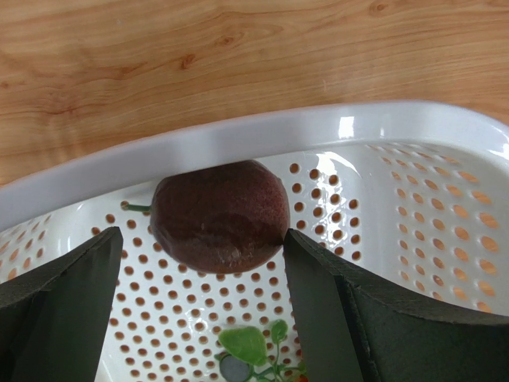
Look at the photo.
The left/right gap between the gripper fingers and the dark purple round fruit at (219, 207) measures seven millimetres right.
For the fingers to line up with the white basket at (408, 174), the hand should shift one hundred three millimetres right.
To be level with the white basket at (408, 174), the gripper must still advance thirty-eight millimetres.
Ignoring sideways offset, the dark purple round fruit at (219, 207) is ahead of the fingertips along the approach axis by six millimetres.
